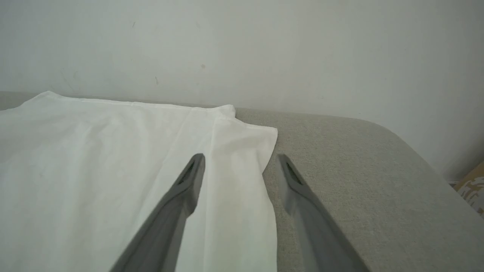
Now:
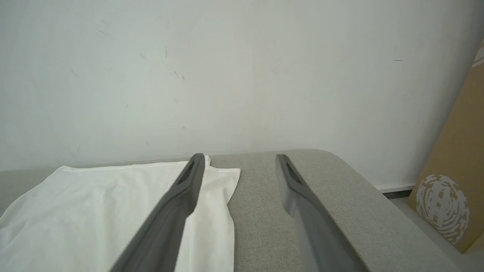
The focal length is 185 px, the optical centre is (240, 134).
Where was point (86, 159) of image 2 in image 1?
[84, 90]
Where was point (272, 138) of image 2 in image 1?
[310, 99]
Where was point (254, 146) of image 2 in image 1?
[286, 106]
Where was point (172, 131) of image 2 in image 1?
[188, 70]
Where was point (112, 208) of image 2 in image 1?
[95, 153]
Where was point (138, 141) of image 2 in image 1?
[146, 76]
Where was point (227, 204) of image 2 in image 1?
[261, 173]
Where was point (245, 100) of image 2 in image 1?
[290, 40]
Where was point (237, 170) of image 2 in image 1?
[273, 129]
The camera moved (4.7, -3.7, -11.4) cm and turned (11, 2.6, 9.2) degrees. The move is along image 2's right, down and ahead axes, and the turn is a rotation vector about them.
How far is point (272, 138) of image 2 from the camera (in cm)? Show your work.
Same point in image 1: (310, 99)
Lens distortion: small
Without the rotation = (310, 99) rotated by (-11, -2.6, -9.2) degrees = (296, 125)
Shift in x = 296 − 272 = 24 px
Pixels from centre = 296 − 240 = 56 px
Depth = (focal length × move right − pixels from centre × move ahead) ÷ shift = (185 × 4.7 − 56 × (-11.4)) ÷ 24 = (869.5 − (-638.4)) ÷ 24 = 1507.9 ÷ 24 = 62.8 cm
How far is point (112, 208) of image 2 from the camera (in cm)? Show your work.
Same point in image 1: (95, 153)
Lens distortion: small
Without the rotation = (95, 153) rotated by (-11, -2.6, -9.2) degrees = (81, 218)
Shift in x = 81 − 112 = -31 px
Pixels from centre = 81 − 240 = -159 px
Depth = (focal length × move right − pixels from centre × move ahead) ÷ shift = (185 × 4.7 − (-159) × (-11.4)) ÷ (-31) = (869.5 − 1812.6) ÷ (-31) = -943.1 ÷ (-31) = 30.4 cm
